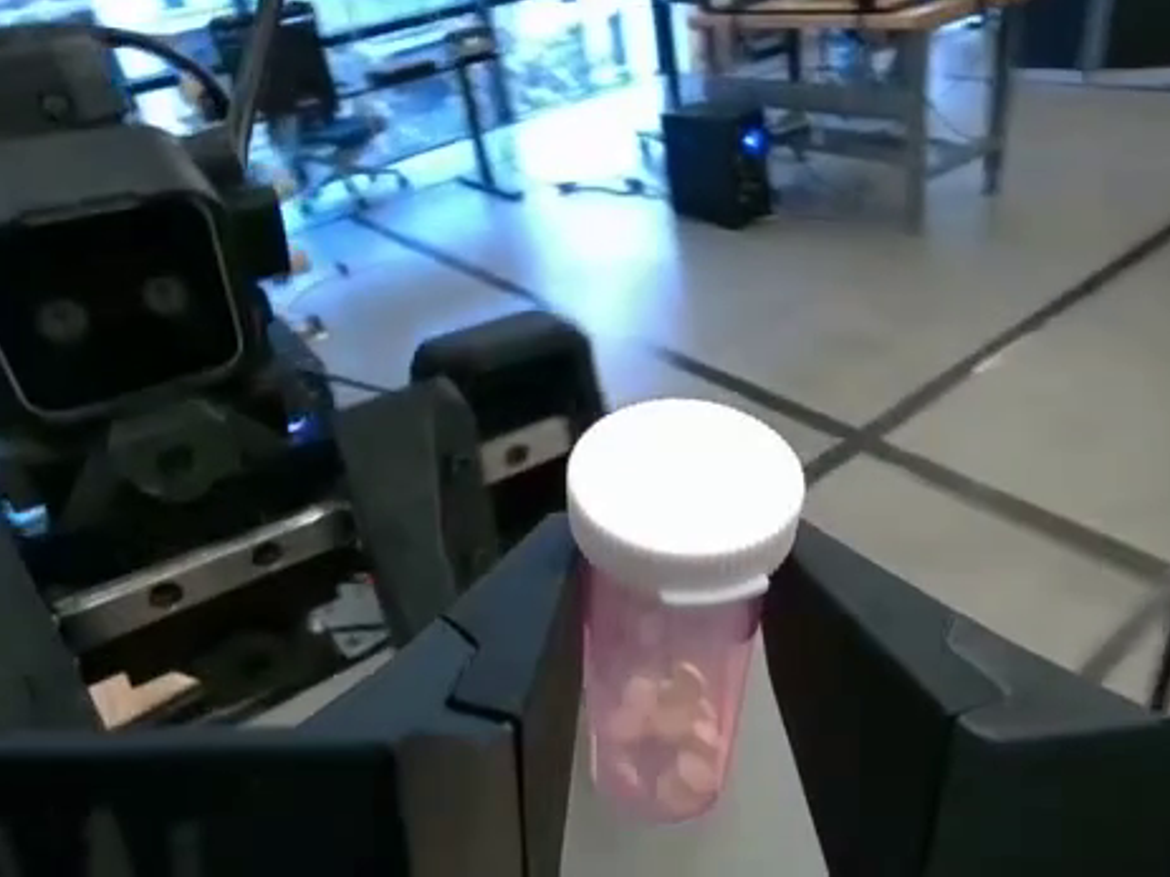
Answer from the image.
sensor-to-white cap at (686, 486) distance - 9.0 centimetres
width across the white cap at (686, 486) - 2.5 centimetres
